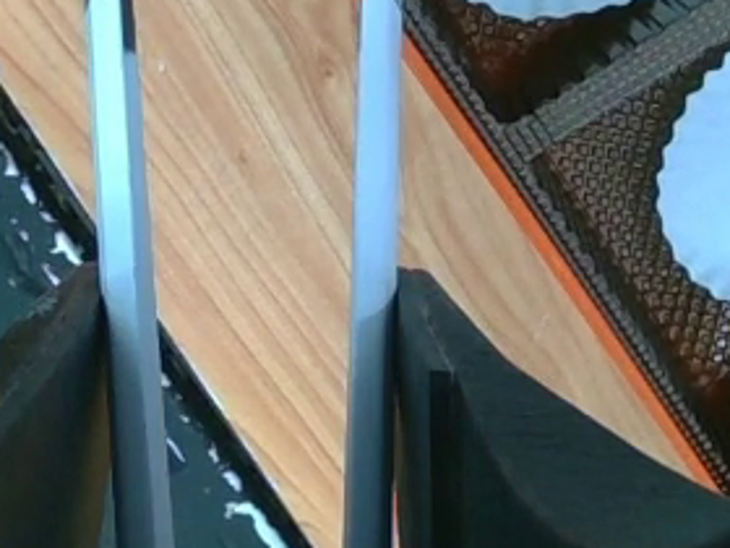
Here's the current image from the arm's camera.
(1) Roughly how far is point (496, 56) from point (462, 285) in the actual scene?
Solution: 7.4 cm.
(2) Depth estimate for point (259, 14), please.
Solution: 27.1 cm.
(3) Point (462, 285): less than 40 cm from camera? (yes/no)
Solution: Yes.
